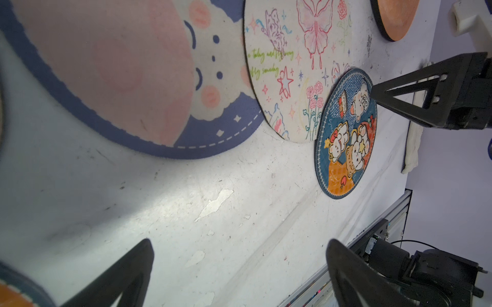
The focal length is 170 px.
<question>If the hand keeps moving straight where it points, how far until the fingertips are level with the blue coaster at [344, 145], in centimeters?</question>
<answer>The approach depth from the fingertips to the blue coaster at [344, 145] is about 17 centimeters.</answer>
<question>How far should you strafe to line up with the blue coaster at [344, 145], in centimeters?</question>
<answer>For the fingers to line up with the blue coaster at [344, 145], the hand should shift 15 centimeters to the right.</answer>
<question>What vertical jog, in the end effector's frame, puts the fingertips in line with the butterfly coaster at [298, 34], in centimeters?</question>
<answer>The up/down offset of the butterfly coaster at [298, 34] from the tool axis, in the gripper frame, is 11 centimeters up.</answer>
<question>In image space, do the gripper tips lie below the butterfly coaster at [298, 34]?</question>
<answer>Yes.</answer>
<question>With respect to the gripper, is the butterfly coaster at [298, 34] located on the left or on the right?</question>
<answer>Aligning the TCP with the butterfly coaster at [298, 34] requires a shift to the right.</answer>
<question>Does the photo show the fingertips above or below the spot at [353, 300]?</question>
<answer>In the photo, the fingertips are above the spot at [353, 300].</answer>
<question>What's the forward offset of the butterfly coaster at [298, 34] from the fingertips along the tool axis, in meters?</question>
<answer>The remaining forward travel before the fingers are even with the butterfly coaster at [298, 34] is 0.14 meters.</answer>
